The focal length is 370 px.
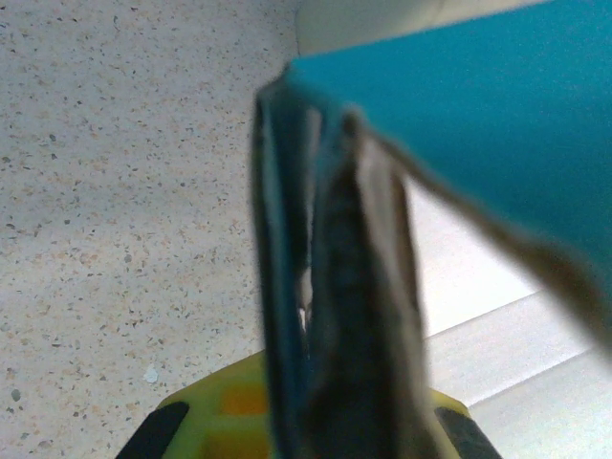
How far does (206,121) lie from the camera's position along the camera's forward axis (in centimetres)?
28.2

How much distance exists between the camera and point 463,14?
0.808 feet

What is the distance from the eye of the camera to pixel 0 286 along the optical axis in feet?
0.62

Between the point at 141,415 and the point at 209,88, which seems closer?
the point at 141,415

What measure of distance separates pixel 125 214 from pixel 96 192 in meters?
0.02

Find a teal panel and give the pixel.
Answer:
(478, 96)

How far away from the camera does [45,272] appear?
0.662 ft

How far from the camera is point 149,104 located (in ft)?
0.85

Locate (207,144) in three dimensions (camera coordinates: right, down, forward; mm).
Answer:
(-73, -63, 278)

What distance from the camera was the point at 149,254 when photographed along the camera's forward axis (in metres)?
0.23

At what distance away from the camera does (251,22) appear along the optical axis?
1.093 ft

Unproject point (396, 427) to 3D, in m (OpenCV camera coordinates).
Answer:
(0.014, 0.031, 0.058)

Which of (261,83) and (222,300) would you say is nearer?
(222,300)

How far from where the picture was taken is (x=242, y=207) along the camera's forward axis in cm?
28.1

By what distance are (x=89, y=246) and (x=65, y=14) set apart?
6.12 inches

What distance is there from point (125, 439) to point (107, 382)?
0.108 ft

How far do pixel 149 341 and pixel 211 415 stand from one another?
185 mm

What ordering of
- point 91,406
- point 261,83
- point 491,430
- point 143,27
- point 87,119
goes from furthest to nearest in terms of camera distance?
1. point 491,430
2. point 261,83
3. point 143,27
4. point 87,119
5. point 91,406
